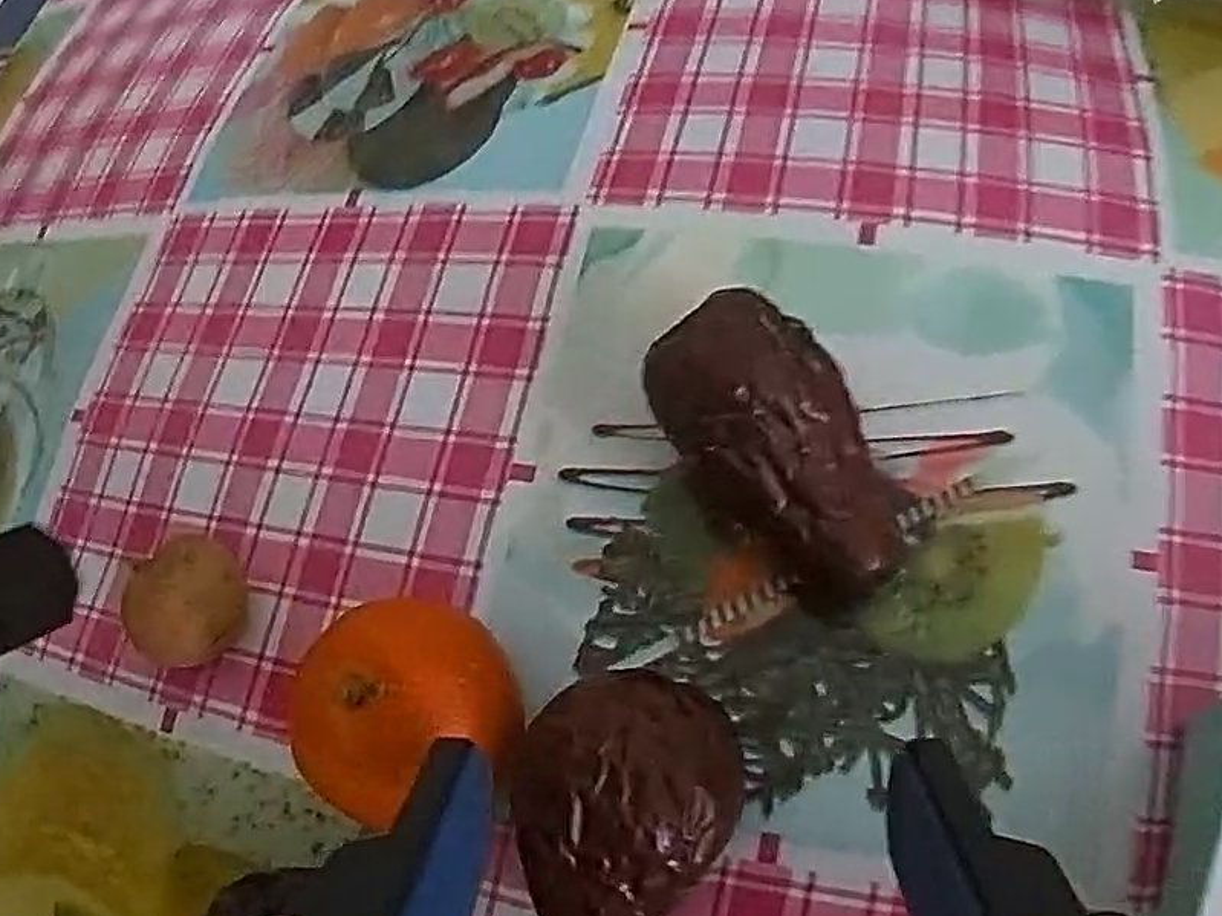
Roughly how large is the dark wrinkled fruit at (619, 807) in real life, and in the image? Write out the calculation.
Physical span ~ 3.3 cm
Edges: (527, 727), (699, 877)
Apparent span = sqrt((699 - 527)**2 + (877 - 727)**2) = 228 px
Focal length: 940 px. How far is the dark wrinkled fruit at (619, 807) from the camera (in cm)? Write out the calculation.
Distance from the camera = focal length * physical span / apparent span = 940 * 3.3 / 228 = 13.6 cm
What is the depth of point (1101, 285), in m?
0.171
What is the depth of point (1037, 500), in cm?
16.1
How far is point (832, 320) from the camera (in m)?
0.178
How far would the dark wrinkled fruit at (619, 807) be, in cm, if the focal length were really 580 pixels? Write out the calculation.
Distance from the camera = focal length * physical span / apparent span = 580 * 3.3 / 228 = 8.4 cm
